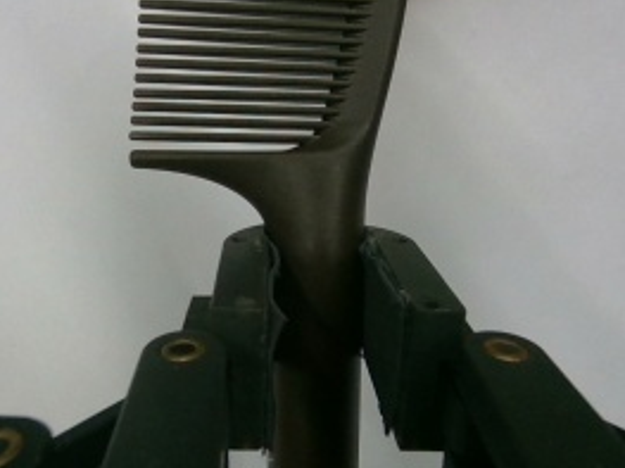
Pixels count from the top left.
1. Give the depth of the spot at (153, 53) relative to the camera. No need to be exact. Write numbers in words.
three inches
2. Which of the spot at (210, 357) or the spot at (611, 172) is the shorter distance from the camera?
the spot at (210, 357)
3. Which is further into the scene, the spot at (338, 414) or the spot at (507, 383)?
the spot at (338, 414)
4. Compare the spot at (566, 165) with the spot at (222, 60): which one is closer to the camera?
the spot at (222, 60)
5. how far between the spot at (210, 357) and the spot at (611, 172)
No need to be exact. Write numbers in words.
eight inches
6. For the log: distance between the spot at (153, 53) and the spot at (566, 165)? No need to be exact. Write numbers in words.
seven inches
